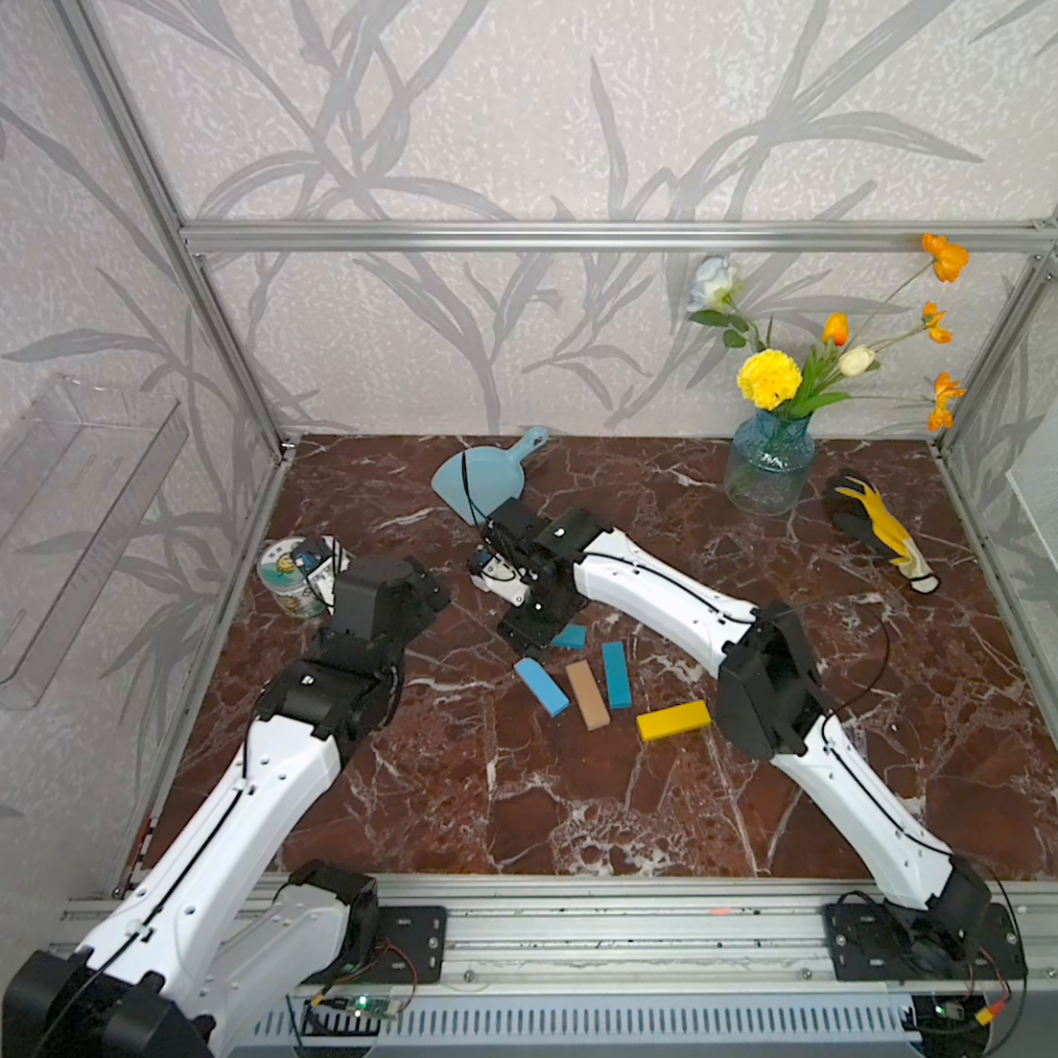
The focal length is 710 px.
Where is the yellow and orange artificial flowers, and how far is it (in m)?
(787, 365), 0.892 m
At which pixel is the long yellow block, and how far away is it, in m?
(654, 723), 0.911 m
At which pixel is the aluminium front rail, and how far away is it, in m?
(636, 936), 0.767 m
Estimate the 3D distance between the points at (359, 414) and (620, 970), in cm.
91.8
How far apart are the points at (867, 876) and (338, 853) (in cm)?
57.6
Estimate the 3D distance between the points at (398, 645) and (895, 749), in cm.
63.9
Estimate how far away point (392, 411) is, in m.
1.233
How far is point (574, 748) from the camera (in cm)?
89.1
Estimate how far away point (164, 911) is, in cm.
42.1
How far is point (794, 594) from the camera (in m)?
1.041
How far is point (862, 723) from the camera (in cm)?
91.4
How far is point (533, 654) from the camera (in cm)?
86.8
